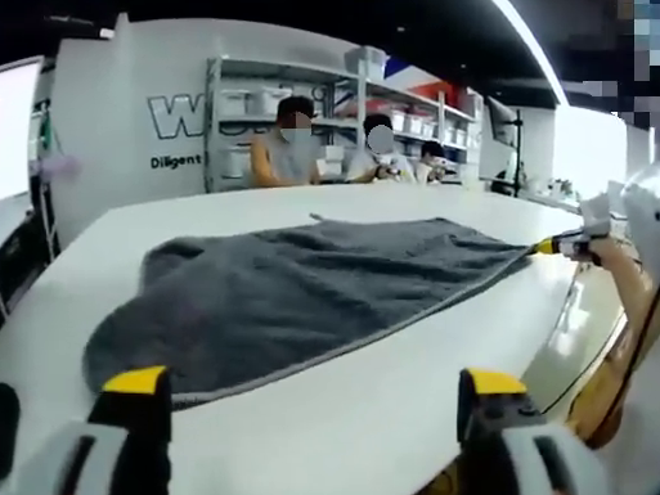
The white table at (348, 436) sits 0.139 m from the camera.
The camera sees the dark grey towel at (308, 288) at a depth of 0.304 m.
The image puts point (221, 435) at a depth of 0.131 m.
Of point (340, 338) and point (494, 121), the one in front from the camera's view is point (340, 338).
